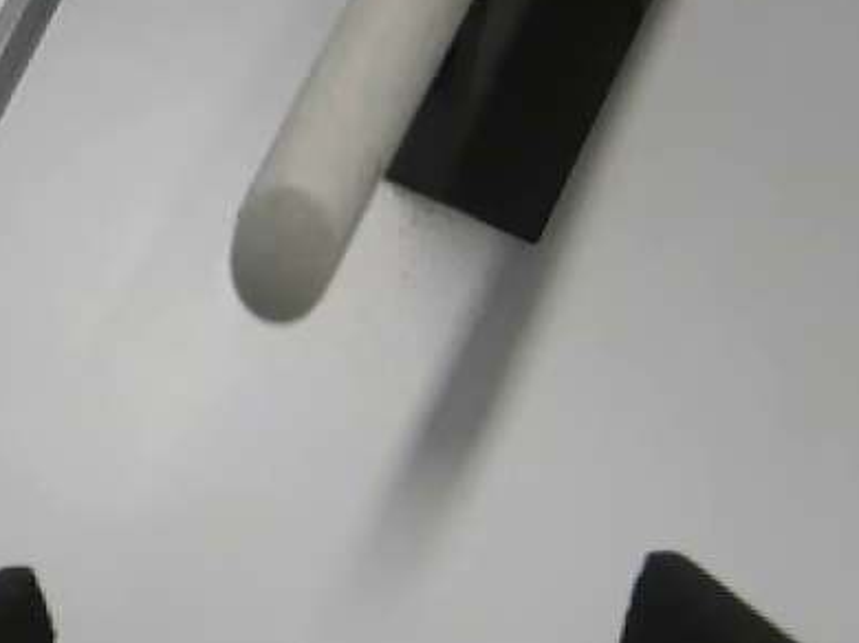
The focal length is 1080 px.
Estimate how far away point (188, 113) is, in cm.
32.9
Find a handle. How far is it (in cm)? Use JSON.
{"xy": [362, 91], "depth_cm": 17.5}
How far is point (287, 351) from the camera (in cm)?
32.0
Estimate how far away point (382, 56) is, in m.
0.18
